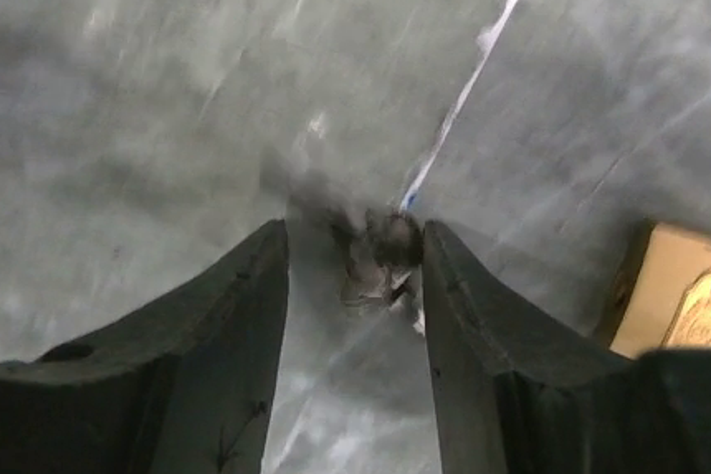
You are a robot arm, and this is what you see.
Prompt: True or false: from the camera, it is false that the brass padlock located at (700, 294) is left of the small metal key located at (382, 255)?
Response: true

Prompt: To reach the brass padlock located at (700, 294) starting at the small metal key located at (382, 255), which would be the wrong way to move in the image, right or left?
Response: left

